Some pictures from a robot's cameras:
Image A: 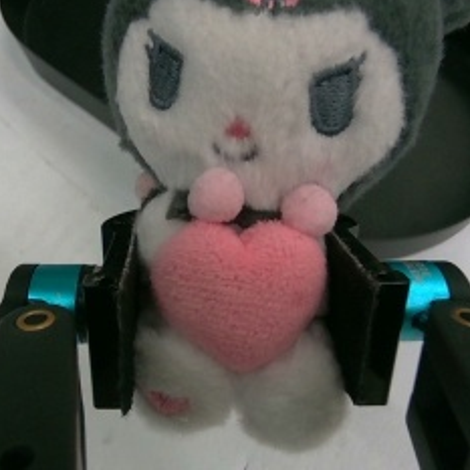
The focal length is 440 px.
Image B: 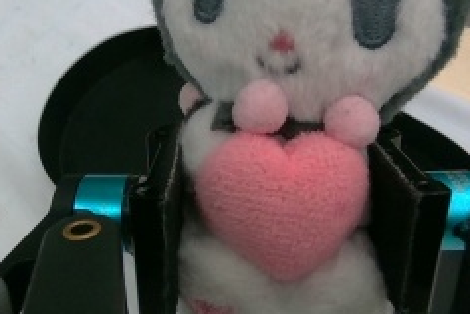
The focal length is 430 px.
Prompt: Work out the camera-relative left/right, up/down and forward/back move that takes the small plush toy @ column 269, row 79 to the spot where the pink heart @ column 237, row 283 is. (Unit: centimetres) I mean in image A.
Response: 0.4 cm left, 3.3 cm down and 0.5 cm forward

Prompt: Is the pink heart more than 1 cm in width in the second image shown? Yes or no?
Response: Yes

